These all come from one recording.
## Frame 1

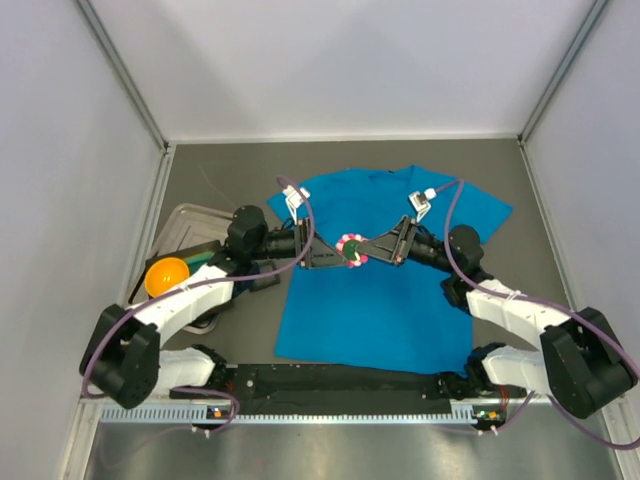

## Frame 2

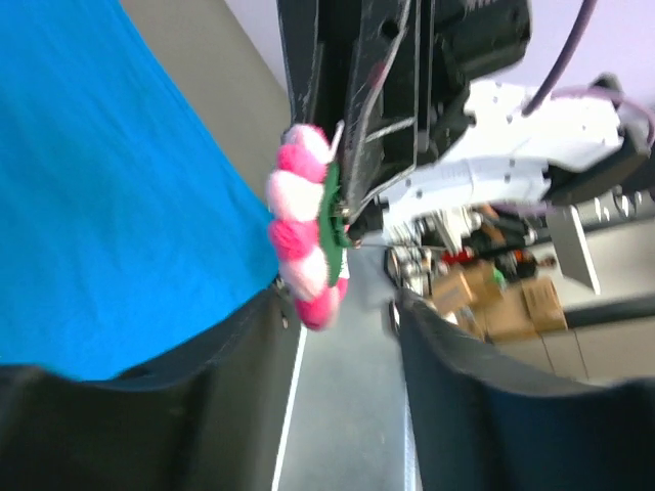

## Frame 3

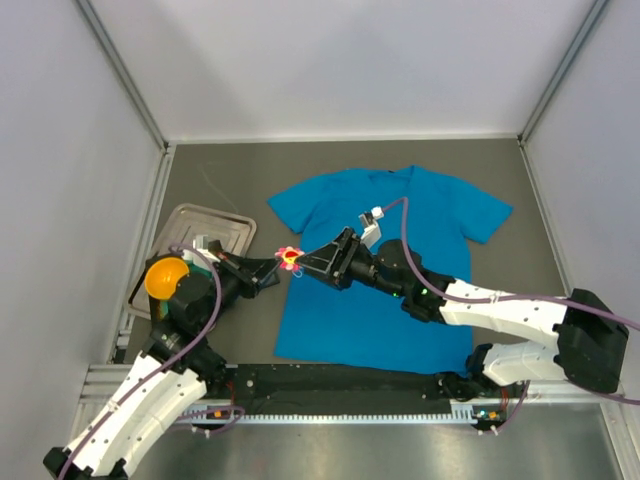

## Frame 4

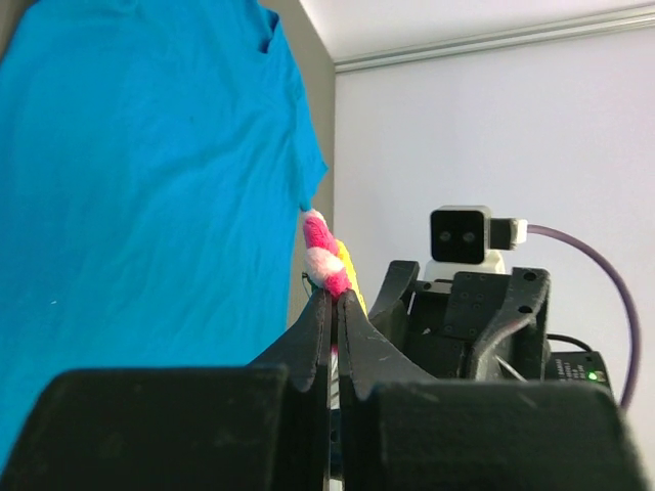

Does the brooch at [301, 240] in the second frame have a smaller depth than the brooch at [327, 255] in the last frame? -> Yes.
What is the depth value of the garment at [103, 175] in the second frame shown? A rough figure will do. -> Around 13in.
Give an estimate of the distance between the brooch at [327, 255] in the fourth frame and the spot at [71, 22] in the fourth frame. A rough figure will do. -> Around 11in.
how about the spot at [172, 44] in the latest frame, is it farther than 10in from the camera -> Yes.
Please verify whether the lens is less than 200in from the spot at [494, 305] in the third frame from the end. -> Yes.
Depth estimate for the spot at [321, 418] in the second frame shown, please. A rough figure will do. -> Around 20in.
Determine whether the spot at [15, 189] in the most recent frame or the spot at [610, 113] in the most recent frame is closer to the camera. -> The spot at [15, 189] in the most recent frame.
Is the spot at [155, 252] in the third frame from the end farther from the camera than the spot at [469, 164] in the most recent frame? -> No.
